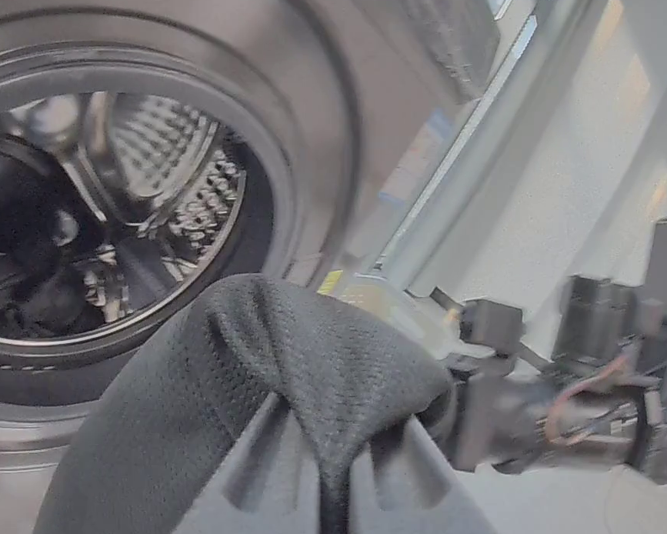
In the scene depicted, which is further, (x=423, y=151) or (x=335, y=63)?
(x=423, y=151)

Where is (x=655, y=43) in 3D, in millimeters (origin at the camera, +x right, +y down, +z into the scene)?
(2091, -1255, 1827)

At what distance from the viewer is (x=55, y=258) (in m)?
0.42

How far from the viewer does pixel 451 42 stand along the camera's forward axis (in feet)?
0.99

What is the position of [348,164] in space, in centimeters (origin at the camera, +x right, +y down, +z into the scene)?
(1.4, -9.1, 34.9)

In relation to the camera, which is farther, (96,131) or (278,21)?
(96,131)

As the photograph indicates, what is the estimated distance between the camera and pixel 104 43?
0.504 ft

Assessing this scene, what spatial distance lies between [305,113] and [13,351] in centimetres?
33.8

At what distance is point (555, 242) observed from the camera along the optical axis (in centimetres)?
222.0

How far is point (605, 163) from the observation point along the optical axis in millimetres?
2062

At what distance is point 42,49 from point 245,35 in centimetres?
11.4

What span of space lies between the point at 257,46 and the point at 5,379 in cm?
34.2

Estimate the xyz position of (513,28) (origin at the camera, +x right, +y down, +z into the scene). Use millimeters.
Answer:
(1014, -1242, 1797)

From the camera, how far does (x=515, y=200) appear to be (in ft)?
7.46

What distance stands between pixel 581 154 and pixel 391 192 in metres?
2.28

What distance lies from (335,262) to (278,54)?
248 mm

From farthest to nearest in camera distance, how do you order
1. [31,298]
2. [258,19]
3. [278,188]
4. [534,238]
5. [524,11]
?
[534,238], [524,11], [31,298], [278,188], [258,19]

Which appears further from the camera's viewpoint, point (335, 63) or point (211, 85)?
point (335, 63)

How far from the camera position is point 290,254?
380 mm

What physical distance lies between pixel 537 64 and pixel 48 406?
2469 millimetres

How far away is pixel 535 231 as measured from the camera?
2252 mm

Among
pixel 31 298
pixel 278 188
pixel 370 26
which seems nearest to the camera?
pixel 370 26

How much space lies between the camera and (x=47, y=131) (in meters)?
0.40
